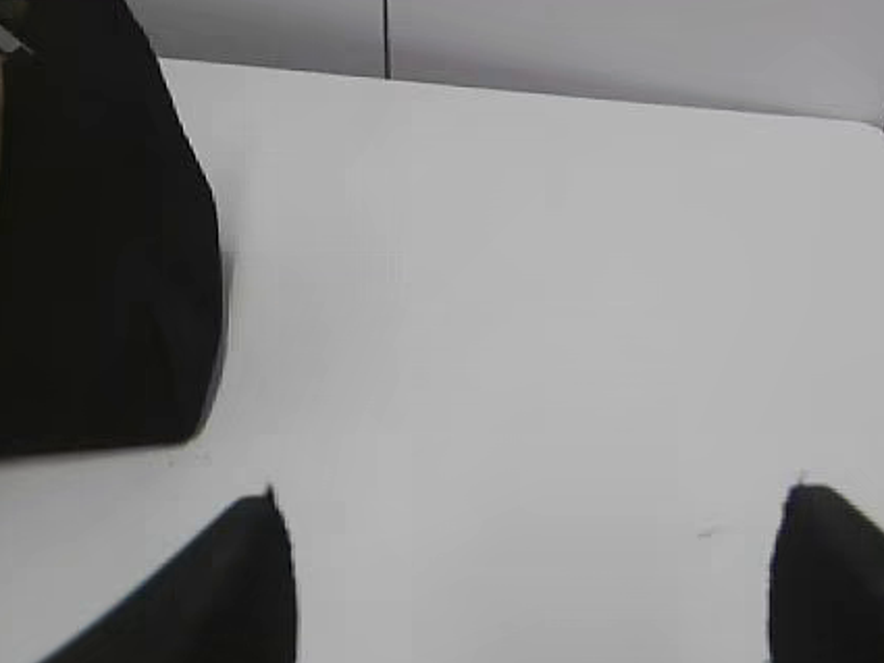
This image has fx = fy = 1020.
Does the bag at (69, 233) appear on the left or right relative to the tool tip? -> left
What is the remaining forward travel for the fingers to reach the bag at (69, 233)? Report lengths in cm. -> 31.7
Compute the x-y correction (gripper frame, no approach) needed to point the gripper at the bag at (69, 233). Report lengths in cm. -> 18.9 left / 5.4 down
